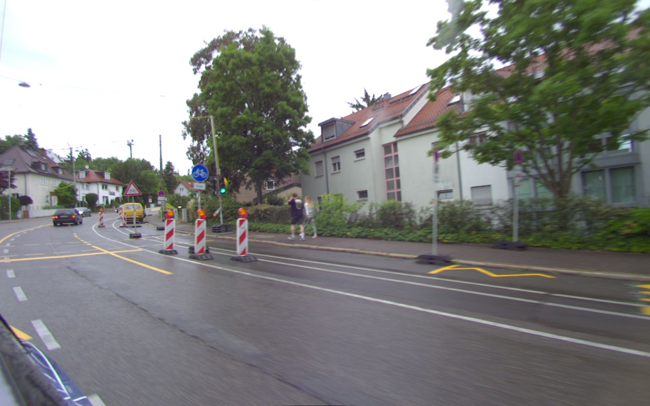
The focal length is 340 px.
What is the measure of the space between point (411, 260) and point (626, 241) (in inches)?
197

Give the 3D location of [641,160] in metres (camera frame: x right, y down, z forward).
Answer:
(11.87, -1.47, 12.49)

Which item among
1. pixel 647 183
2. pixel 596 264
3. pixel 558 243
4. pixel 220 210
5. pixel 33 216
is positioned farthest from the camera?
pixel 33 216

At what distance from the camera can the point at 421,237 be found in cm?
1144

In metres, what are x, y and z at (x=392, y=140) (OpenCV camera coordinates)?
(4.65, -3.79, 21.62)

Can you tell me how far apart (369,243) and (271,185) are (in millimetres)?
17461

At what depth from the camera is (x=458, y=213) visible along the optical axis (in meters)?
11.2

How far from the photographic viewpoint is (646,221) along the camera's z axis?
25.5ft

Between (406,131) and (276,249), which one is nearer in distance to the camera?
(276,249)

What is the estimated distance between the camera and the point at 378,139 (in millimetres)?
22279

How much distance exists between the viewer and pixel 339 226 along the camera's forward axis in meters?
13.8

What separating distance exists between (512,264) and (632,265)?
2.06m

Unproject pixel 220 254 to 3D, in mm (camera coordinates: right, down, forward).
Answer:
(-3308, 1700, 11277)

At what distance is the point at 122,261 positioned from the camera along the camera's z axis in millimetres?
10185

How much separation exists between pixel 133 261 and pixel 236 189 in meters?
18.4

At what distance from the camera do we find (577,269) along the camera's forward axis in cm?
674

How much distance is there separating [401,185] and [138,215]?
25.1 metres

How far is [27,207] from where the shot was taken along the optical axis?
167 feet

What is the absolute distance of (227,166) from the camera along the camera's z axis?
67.5ft

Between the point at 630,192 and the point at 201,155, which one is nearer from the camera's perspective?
the point at 630,192

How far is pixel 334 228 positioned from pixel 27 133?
84.9 m

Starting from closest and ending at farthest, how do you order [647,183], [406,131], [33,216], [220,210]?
[647,183] < [220,210] < [406,131] < [33,216]

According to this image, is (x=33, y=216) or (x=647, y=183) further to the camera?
(x=33, y=216)
